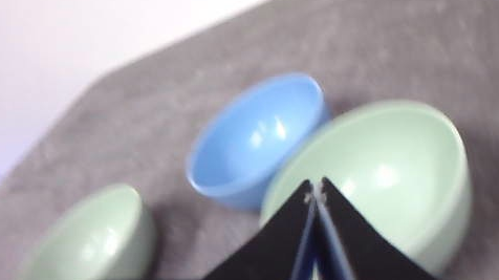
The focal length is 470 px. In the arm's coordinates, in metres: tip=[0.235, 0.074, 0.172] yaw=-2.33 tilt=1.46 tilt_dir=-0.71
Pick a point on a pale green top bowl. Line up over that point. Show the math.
Pale green top bowl: pixel (393, 154)
Spot straight below the gripper: below the image
Error right in the image ≈ 0.001 m
Error up in the image ≈ 0.178 m
Image right, in the arm's axes = (cos(yaw), sin(yaw)) = (cos(-2.33), sin(-2.33)) = (-0.688, -0.725)
Image up, in the arm's axes = (-sin(yaw), cos(yaw)) = (0.725, -0.688)
Move = error right × image right + error up × image up = 0.001 × (-0.688, -0.725) + 0.178 × (0.725, -0.688) = (0.128, -0.123) m
New position = tip + move = (0.235, 0.074) + (0.128, -0.123) = (0.363, -0.049) m
Distance to move = √(0.128² + (-0.123)²) = 0.178 m
Already lined up (within 0.02 m)? 0.178 ≥ 0.02, so no
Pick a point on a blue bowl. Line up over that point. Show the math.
Blue bowl: pixel (243, 146)
Spot straight below the gripper: below the image
Error right in the image ≈ -0.139 m
Error up in the image ≈ 0.280 m
Image right, in the arm's axes = (cos(yaw), sin(yaw)) = (cos(-2.33), sin(-2.33)) = (-0.688, -0.725)
Image up, in the arm's axes = (-sin(yaw), cos(yaw)) = (0.725, -0.688)
Move = error right × image right + error up × image up = -0.139 × (-0.688, -0.725) + 0.280 × (0.725, -0.688) = (0.299, -0.092) m
New position = tip + move = (0.235, 0.074) + (0.299, -0.092) = (0.534, -0.018) m
Distance to move = √(0.299² + (-0.092)²) = 0.313 m
Already lined up (within 0.02 m)? 0.313 ≥ 0.02, so no
